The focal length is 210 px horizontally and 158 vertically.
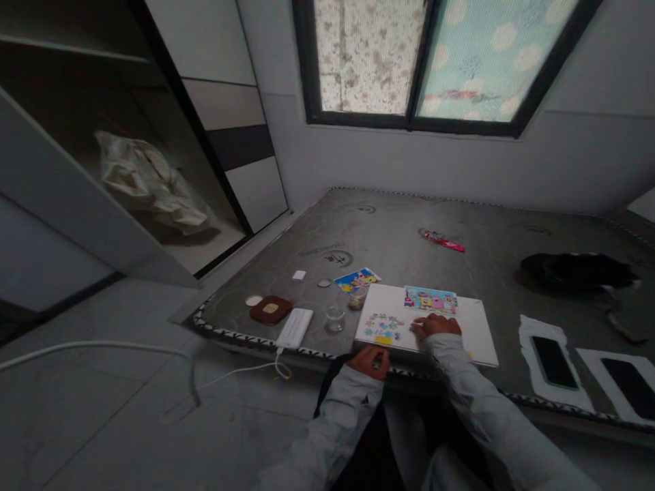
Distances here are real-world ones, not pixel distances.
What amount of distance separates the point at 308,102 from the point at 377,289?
5.205 ft

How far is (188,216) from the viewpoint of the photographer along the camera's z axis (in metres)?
1.400

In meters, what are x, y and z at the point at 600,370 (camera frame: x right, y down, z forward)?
(0.798, 0.488, 0.478)

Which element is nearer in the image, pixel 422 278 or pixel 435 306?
pixel 435 306

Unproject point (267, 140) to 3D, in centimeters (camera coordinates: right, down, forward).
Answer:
(-38.0, -92.0, 152.2)

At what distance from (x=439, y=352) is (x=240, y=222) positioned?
1600mm

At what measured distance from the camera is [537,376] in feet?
1.590

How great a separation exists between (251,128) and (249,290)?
1.240 metres

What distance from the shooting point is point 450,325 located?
0.433 m

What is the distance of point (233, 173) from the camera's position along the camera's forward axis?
52.95 inches

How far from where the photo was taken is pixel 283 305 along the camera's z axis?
74.0 cm

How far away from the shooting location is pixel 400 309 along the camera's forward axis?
0.570 meters

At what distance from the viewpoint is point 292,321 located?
2.272 feet

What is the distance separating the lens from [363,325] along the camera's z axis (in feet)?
1.795

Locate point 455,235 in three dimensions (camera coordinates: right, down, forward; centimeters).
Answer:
(71.1, -7.3, 106.5)

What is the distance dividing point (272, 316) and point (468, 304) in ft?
2.016

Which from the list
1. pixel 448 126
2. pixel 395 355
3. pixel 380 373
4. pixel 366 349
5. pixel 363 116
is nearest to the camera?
pixel 380 373

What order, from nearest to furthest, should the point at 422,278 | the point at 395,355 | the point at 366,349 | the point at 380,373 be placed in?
1. the point at 380,373
2. the point at 366,349
3. the point at 395,355
4. the point at 422,278

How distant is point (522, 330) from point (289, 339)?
2.459 ft

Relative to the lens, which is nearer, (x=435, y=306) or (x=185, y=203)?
(x=435, y=306)

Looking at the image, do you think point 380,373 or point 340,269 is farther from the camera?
point 340,269

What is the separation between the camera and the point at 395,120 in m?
1.303

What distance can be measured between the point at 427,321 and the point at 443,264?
0.544 metres
